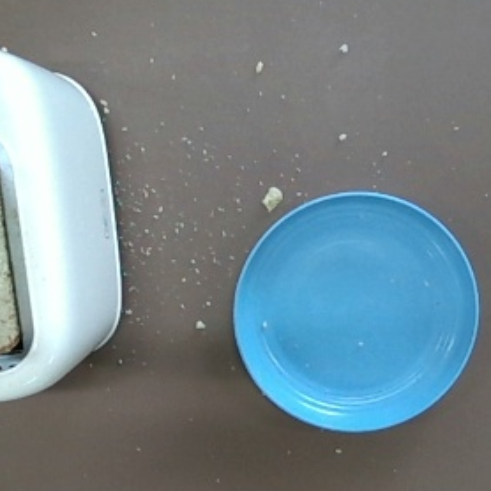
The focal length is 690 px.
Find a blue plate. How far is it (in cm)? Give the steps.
Location: (359, 292)
Endpoints: (235, 312), (477, 312)
Apparent size = 477 - 235 = 242 px
Actual size: about 19.6 cm
Distance = focal length * actual size / apparent size = 690 * 19.6 / 242 = 55.9 cm
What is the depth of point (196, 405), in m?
0.596
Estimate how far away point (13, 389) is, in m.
0.430
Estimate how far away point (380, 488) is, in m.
0.604
